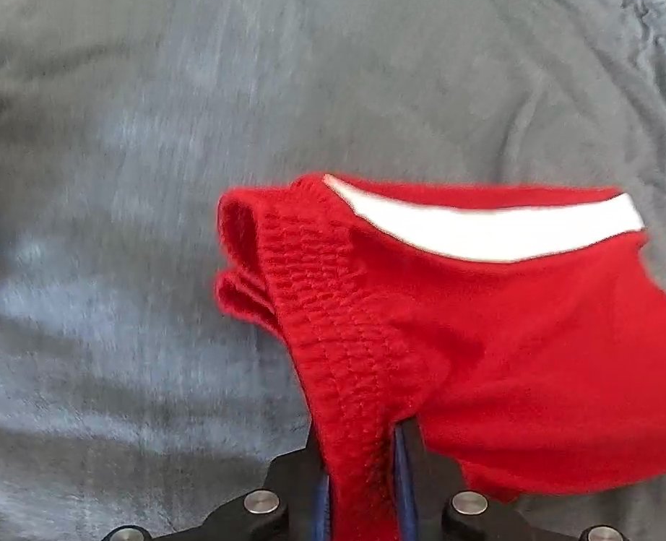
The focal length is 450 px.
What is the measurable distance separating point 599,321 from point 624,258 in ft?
0.207

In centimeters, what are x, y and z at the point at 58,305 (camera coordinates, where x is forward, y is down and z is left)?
(16.2, 1.2, 11.7)

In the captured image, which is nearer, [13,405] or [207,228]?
[13,405]

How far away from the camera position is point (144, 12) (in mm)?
242

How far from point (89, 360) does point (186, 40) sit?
0.196 m

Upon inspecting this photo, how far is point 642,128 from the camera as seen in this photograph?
1.254ft

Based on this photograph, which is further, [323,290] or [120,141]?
[120,141]

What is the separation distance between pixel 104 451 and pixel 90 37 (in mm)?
240

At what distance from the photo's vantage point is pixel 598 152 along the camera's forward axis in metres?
0.323

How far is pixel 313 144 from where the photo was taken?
0.760ft

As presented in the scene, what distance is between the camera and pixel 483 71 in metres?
0.315

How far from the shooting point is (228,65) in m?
0.240

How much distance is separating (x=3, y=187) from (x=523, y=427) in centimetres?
25.7

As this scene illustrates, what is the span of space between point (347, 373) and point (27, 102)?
0.766ft

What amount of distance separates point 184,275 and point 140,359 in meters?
0.040

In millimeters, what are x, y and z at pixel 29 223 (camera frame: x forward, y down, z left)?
(172, -25, 142)

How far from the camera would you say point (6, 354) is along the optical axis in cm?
14.7

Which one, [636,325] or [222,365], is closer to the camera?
[222,365]

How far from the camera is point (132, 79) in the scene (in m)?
0.218

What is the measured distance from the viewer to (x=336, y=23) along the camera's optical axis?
0.936 feet

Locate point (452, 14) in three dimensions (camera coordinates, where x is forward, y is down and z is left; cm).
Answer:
(34.3, -23.4, -10.2)

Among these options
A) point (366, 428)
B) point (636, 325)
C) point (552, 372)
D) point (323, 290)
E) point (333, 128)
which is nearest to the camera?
point (366, 428)

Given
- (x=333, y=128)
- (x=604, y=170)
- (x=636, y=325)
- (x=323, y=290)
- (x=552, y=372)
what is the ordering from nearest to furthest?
1. (x=323, y=290)
2. (x=552, y=372)
3. (x=636, y=325)
4. (x=333, y=128)
5. (x=604, y=170)
